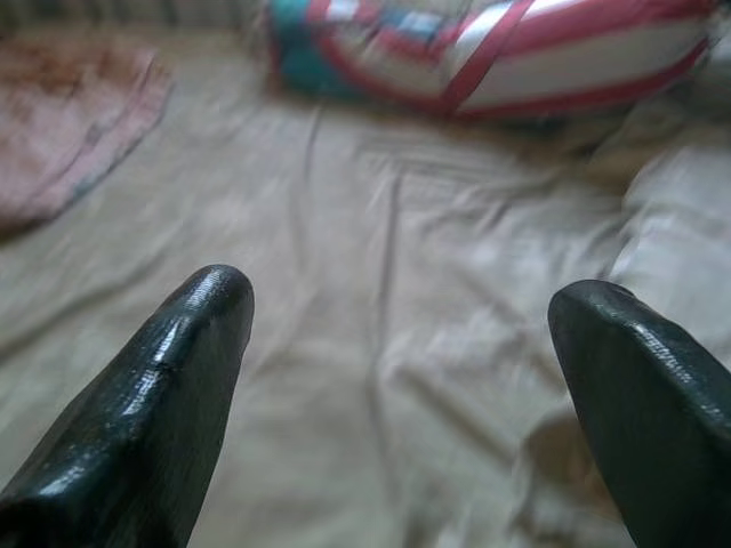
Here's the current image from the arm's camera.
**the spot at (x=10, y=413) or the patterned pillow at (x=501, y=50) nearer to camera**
The spot at (x=10, y=413)

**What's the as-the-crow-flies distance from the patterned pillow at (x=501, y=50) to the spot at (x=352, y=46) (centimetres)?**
30.0 cm

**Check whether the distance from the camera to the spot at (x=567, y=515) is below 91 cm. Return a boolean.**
True

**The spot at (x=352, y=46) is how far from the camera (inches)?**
36.4 in

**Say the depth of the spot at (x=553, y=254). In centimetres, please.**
64.2 cm

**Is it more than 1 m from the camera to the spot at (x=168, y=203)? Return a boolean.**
False

